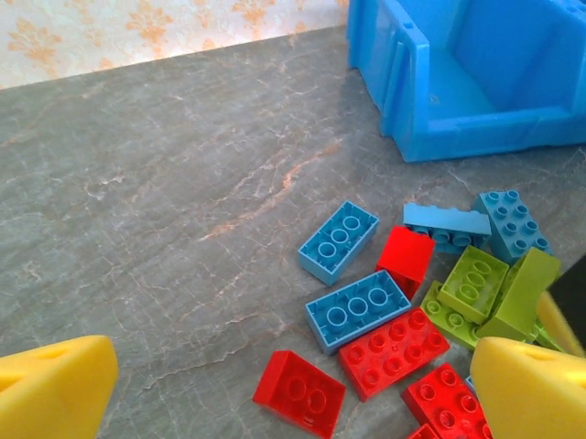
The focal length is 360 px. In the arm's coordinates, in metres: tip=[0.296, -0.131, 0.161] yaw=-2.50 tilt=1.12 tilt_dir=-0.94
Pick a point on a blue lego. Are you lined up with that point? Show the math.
Blue lego: at (351, 311)
Spot straight below the gripper: (293, 438)
Error right in the image ≈ 0.038 m
Error up in the image ≈ 0.070 m
Image right, in the arm's axes = (cos(yaw), sin(yaw)) = (cos(-2.50), sin(-2.50)) = (-0.801, -0.598)
Image up, in the arm's axes = (-sin(yaw), cos(yaw)) = (0.598, -0.801)
Move = error right · image right + error up · image up = 0.038 · (-0.801, -0.598) + 0.070 · (0.598, -0.801) = (0.011, -0.079) m
Goal = tip + move = (0.296, -0.131) + (0.011, -0.079) = (0.307, -0.210) m
Distance to move = √(0.011² + (-0.079)²) = 0.080 m
Lined up (within 0.02 m)? 0.080 ≥ 0.02, so no
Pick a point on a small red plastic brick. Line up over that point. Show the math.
Small red plastic brick: at (294, 389)
Spot straight below the gripper: (293, 438)
Error right in the image ≈ 0.000 m
Error up in the image ≈ 0.022 m
Image right, in the arm's axes = (cos(yaw), sin(yaw)) = (cos(-2.50), sin(-2.50)) = (-0.801, -0.598)
Image up, in the arm's axes = (-sin(yaw), cos(yaw)) = (0.598, -0.801)
Move = error right · image right + error up · image up = 0.000 · (-0.801, -0.598) + 0.022 · (0.598, -0.801) = (0.013, -0.018) m
Goal = tip + move = (0.296, -0.131) + (0.013, -0.018) = (0.309, -0.149) m
Distance to move = √(0.013² + (-0.018)²) = 0.022 m
Lined up before moving (within 0.02 m)? 0.022 ≥ 0.02, so no
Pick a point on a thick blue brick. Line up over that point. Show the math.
Thick blue brick: at (454, 229)
Spot straight below the gripper: (293, 438)
Error right in the image ≈ 0.119 m
Error up in the image ≈ 0.129 m
Image right, in the arm's axes = (cos(yaw), sin(yaw)) = (cos(-2.50), sin(-2.50)) = (-0.801, -0.598)
Image up, in the arm's axes = (-sin(yaw), cos(yaw)) = (0.598, -0.801)
Move = error right · image right + error up · image up = 0.119 · (-0.801, -0.598) + 0.129 · (0.598, -0.801) = (-0.018, -0.174) m
Goal = tip + move = (0.296, -0.131) + (-0.018, -0.174) = (0.278, -0.305) m
Distance to move = √((-0.018)² + (-0.174)²) = 0.175 m
Lined up before moving (within 0.02 m)? 0.175 ≥ 0.02, so no
